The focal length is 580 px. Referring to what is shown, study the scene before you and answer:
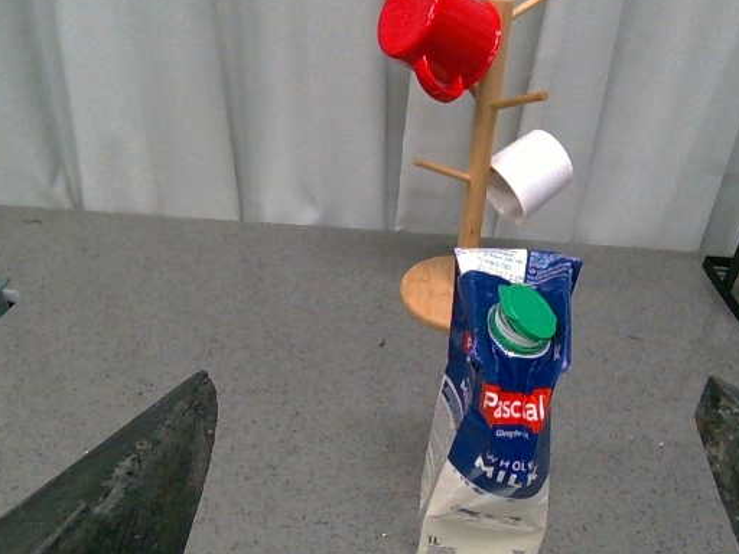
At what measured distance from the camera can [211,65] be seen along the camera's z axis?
0.647 m

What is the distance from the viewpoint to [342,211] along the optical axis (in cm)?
72.5

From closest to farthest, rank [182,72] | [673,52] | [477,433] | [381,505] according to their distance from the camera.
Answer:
[477,433] < [381,505] < [673,52] < [182,72]

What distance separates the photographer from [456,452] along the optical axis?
293 millimetres

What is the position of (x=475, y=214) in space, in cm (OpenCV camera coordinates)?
(10.2, -6.0, 54.9)

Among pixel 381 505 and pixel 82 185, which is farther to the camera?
pixel 82 185

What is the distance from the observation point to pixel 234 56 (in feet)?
2.140

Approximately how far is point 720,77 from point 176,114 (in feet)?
1.980

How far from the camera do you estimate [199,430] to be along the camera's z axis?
9.3 centimetres

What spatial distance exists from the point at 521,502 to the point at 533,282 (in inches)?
4.46

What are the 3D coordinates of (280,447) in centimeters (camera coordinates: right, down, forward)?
(-6.7, 13.0, 43.7)

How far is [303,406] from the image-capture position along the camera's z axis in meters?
0.474

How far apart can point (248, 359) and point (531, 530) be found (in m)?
0.291

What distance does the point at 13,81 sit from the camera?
2.241ft

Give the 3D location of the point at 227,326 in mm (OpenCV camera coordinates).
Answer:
(-136, 48, 561)

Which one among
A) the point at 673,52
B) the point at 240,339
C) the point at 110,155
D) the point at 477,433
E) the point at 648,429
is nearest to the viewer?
the point at 477,433

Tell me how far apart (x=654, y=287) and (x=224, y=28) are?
559 millimetres

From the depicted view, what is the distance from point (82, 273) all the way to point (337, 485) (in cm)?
39.2

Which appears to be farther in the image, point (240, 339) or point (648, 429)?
point (240, 339)

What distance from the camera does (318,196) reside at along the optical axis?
71.7 centimetres

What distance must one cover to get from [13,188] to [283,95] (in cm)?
37.5

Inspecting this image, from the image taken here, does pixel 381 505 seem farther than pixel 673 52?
No

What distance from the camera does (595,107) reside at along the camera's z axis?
625 millimetres
